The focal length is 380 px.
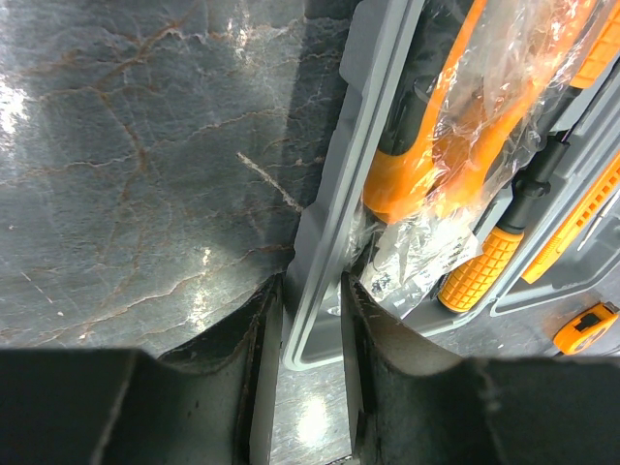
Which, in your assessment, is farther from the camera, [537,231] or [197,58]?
[537,231]

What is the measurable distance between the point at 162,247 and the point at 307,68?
0.236 feet

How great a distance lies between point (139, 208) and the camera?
111 millimetres

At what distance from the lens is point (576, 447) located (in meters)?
0.03

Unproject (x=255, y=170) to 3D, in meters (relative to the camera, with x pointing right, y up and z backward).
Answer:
(-0.019, 0.020, -0.119)

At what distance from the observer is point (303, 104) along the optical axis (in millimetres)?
111

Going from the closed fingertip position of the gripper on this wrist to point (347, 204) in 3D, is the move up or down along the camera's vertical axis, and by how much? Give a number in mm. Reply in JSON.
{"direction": "up", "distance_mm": 28}

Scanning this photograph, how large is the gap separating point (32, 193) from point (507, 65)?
0.419 feet

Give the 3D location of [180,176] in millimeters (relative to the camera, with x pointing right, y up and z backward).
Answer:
(-39, 17, -110)

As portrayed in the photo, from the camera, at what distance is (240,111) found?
105 mm

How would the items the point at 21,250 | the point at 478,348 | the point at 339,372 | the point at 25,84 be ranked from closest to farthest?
the point at 25,84
the point at 21,250
the point at 339,372
the point at 478,348

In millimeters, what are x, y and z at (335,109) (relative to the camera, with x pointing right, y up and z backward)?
(6, 38, -117)

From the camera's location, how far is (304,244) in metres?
0.14

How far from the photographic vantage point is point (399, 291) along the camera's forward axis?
0.533 feet

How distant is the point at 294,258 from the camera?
15.3cm

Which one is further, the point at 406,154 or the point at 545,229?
the point at 545,229

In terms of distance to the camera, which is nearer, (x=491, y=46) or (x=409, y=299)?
(x=491, y=46)

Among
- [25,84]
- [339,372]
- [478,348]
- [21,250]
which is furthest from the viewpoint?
[478,348]

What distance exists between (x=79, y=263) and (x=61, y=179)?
0.03 meters

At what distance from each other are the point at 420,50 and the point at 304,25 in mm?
30

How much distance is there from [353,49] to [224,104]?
37mm

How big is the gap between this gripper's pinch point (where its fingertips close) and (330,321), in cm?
3.9

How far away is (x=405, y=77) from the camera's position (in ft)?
0.31

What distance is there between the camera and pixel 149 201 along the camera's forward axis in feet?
0.36

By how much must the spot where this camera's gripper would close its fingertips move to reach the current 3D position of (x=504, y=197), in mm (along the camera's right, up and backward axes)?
(79, 35, -6)

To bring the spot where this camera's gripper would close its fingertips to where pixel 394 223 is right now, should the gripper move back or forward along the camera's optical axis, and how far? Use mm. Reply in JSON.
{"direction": "back", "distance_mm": 19}

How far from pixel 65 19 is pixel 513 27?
10.2cm
